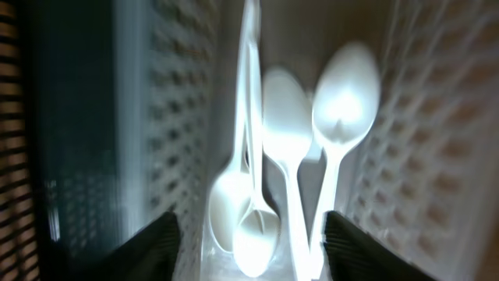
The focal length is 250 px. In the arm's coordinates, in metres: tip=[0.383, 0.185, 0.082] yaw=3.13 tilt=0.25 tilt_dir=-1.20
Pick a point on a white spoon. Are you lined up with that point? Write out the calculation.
White spoon: at (348, 88)
Where the gripper would land: (258, 168)
Error right in the picture ≈ 0.055 m
Error up in the picture ≈ 0.054 m
Picture right, in the arm's axes = (cos(yaw), sin(yaw)) = (cos(3.13), sin(3.13)) = (-1.000, 0.012)
Picture up, in the arm's axes = (-sin(yaw), cos(yaw)) = (-0.012, -1.000)
Move = error right · picture right + error up · picture up = 0.055 · (-1.000, 0.012) + 0.054 · (-0.012, -1.000) = (-0.056, -0.053) m
Goal = tip + move = (0.383, 0.185) + (-0.056, -0.053) = (0.327, 0.132) m
Length of the move = √((-0.056)² + (-0.053)²) = 0.077 m
Lined up (within 0.02 m)? 0.077 ≥ 0.02, so no
